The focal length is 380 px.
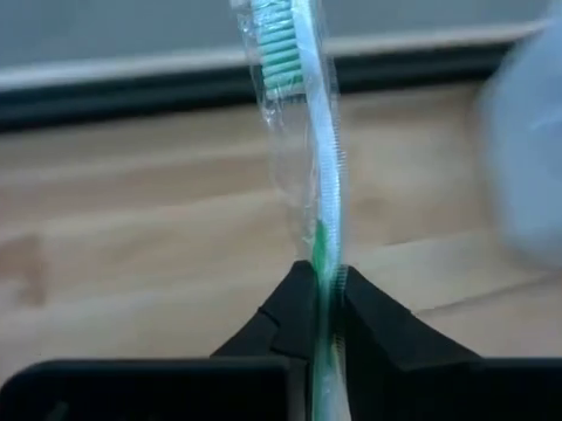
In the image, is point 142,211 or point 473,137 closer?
point 142,211

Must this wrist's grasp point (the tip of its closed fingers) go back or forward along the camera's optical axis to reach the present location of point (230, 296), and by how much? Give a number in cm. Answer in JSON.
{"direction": "forward", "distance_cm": 9.1}

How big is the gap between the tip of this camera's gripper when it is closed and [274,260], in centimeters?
10.0

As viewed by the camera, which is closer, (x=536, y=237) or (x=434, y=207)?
(x=536, y=237)

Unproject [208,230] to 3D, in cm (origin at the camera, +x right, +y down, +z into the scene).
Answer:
(-3.9, 1.1, 20.9)

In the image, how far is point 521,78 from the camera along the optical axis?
0.19 m

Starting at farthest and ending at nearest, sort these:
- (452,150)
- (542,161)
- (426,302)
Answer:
(452,150), (426,302), (542,161)

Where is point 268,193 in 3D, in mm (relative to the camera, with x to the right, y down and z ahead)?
(-7, -10, 218)

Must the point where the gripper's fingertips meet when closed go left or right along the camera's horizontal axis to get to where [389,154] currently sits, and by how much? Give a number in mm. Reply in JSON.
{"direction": "right", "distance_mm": 54}

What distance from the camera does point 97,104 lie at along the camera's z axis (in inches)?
8.19

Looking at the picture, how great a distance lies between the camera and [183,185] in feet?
0.70

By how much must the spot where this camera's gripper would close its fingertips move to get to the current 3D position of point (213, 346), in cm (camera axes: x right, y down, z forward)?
(-4.6, 4.9, 8.3)

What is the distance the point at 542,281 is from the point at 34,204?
0.29 m

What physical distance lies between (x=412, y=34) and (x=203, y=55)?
13.5 cm

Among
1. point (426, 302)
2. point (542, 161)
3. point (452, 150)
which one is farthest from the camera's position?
point (452, 150)

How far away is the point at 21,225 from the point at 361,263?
18.3 cm

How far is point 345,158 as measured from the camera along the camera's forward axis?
0.23m

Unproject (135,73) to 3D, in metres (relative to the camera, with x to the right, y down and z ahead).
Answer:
(-0.083, -0.078, 0.217)

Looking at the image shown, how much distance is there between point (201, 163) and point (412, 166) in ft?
0.41

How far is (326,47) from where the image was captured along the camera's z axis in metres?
0.24

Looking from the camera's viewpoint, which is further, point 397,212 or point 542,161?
point 397,212

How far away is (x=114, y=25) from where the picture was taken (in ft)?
0.79

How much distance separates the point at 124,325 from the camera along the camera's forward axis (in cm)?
19.2

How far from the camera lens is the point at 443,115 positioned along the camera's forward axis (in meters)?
0.24

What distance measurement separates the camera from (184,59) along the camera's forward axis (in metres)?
0.23

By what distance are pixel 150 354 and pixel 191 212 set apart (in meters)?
0.08

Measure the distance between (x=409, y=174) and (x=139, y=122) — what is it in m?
0.16
